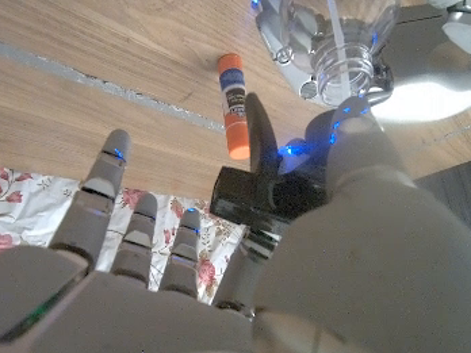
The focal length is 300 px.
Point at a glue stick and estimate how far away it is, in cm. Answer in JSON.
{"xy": [232, 81], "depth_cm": 31.5}
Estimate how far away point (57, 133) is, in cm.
41.8
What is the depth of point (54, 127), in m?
0.406
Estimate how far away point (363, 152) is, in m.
0.092
